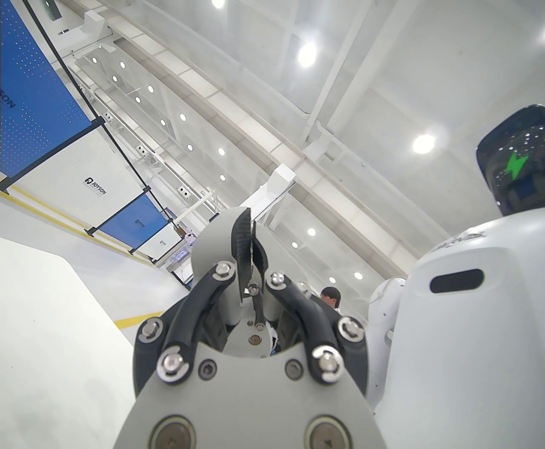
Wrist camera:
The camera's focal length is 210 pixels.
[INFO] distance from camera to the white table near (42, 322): 0.35 m
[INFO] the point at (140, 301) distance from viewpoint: 2.72 m
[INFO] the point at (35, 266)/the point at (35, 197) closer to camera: the point at (35, 266)
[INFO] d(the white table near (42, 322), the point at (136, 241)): 4.35 m
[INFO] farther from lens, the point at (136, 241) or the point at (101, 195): the point at (136, 241)
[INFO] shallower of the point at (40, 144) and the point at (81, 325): the point at (81, 325)
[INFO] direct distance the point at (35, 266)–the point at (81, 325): 0.18 m
